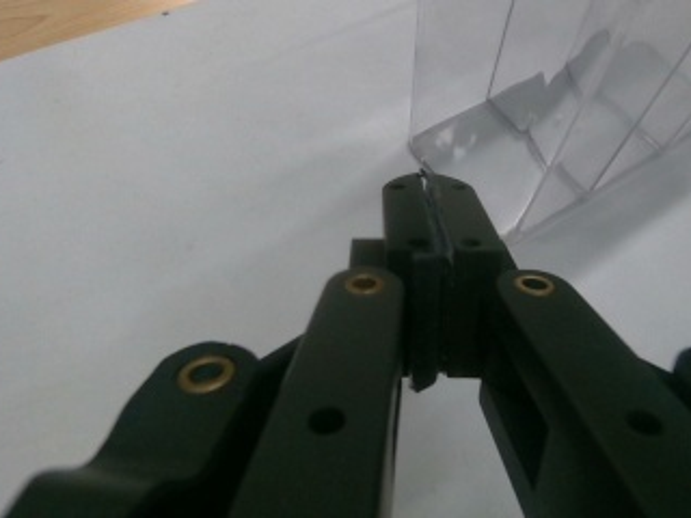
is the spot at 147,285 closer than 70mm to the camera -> no
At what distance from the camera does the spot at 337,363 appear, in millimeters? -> 64mm from the camera.
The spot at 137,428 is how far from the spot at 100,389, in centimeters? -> Estimated: 10.0cm.
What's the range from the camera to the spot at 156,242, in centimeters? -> Its depth is about 16.8cm.
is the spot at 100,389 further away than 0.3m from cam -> no
